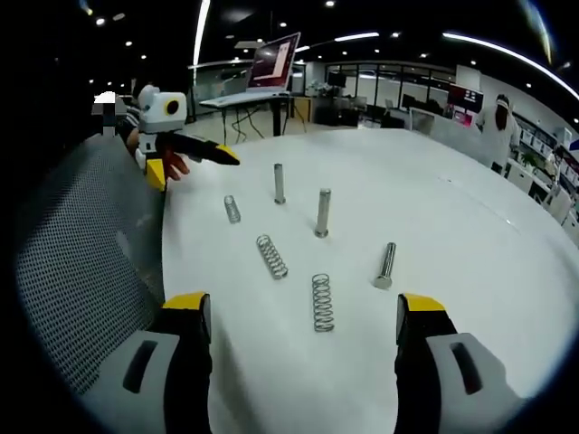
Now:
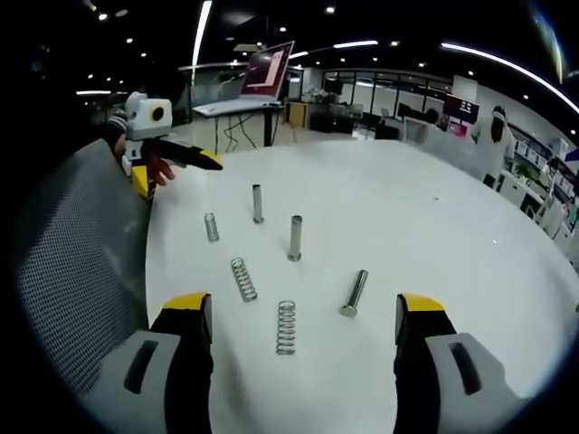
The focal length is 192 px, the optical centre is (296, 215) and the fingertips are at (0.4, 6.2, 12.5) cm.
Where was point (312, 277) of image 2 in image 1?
[342, 251]
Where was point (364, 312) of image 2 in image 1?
[396, 283]
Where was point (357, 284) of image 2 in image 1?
[387, 255]
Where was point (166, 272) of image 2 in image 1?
[185, 261]
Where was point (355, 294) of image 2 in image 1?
[386, 265]
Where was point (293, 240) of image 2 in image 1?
[320, 216]
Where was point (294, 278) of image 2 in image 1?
[324, 253]
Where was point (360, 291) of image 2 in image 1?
[391, 262]
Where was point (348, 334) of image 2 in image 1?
[384, 306]
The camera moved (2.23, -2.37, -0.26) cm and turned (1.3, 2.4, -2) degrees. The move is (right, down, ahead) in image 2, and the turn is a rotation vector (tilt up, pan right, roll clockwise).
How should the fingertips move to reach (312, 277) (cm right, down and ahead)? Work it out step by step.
Same point in image 1: (342, 251)
Lens distortion: small
Corrected for the turn = (342, 251) rotated by (-1.3, -2.4, 2) degrees = (332, 257)
Shift in x = 332 − 312 = 20 px
Pixels from centre = 332 − 296 = 36 px
Depth = (focal length × move right − pixels from centre × move ahead) / shift = (192 × 2.23 − 36 × (-0.26)) / 20 = (428.16 − (-9.36)) / 20 = 437.52 / 20 = 21.9 cm
Right of the camera ≈ 1.9 cm
Down from the camera ≈ 7.3 cm
Offset = (right, down, depth) − fingertips = (1.9, 7.3, 21.9) − (0.4, 6.2, 12.5) = (1.5, 1.1, 9.4) cm
Would closing now pinch that exact spot? no
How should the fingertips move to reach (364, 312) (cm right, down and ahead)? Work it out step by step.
Same point in image 1: (396, 283)
Lens distortion: too large to triangulate
Estimated depth ≈ 17.3 cm
Right of the camera ≈ 7.1 cm
Down from the camera ≈ 10.1 cm
Offset = (right, down, depth) − fingertips = (7.1, 10.1, 17.3) − (0.4, 6.2, 12.5) = (6.7, 3.9, 4.8) cm
Would closing now pinch that exact spot? no
